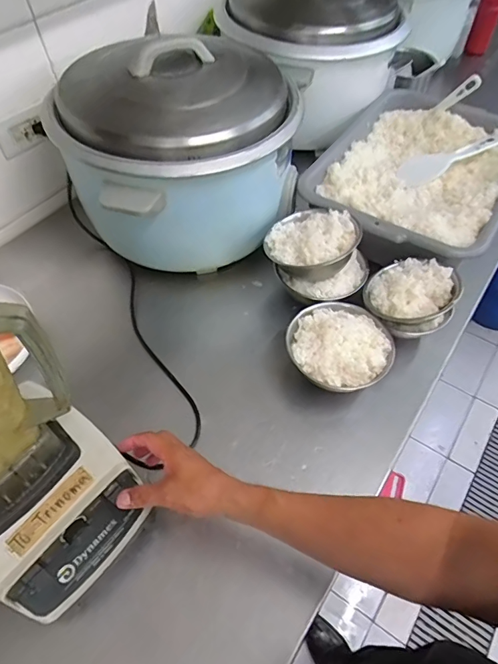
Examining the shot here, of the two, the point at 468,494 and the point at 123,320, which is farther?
the point at 468,494

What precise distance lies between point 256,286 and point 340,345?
25.9 centimetres

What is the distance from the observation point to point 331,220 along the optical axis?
2.577 ft

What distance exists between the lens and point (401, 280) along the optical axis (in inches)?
28.75

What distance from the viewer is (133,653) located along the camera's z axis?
0.514 metres

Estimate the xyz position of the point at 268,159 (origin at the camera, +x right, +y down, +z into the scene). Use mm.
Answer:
(34, -297, 762)

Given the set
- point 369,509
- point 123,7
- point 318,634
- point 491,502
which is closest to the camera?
point 369,509

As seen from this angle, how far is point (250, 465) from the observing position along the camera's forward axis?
2.166 feet

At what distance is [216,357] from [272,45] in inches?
27.20

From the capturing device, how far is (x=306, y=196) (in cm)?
87.1

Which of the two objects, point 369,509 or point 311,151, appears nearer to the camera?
point 369,509

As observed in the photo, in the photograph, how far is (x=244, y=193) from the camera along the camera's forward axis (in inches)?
31.32

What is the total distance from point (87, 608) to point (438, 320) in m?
0.662

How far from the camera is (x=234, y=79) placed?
2.410ft

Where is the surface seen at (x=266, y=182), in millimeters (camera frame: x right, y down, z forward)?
(32, -269, 794)

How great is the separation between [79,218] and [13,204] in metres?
0.142

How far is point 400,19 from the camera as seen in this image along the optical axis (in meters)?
1.029

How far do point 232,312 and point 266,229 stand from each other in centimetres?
18.4

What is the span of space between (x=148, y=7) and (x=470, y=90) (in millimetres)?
743

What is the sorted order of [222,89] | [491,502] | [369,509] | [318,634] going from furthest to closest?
[491,502] > [318,634] > [222,89] > [369,509]

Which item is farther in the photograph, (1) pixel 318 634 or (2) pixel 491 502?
(2) pixel 491 502

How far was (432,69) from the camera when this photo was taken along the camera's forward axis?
121.6cm

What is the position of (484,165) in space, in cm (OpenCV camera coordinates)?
(52.1, -36.9, 96.0)
